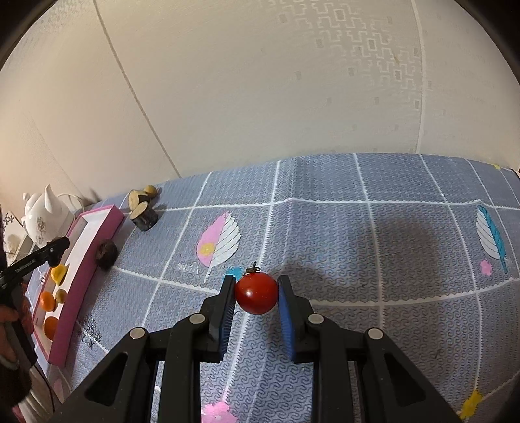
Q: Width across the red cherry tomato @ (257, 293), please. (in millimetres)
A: Best guess: 26 millimetres.
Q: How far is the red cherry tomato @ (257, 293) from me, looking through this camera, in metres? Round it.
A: Estimated at 0.11 metres.
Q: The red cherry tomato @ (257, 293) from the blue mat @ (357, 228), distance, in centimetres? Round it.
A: Roughly 12 centimetres.
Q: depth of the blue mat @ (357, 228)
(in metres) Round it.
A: Roughly 0.17 metres from the viewpoint.
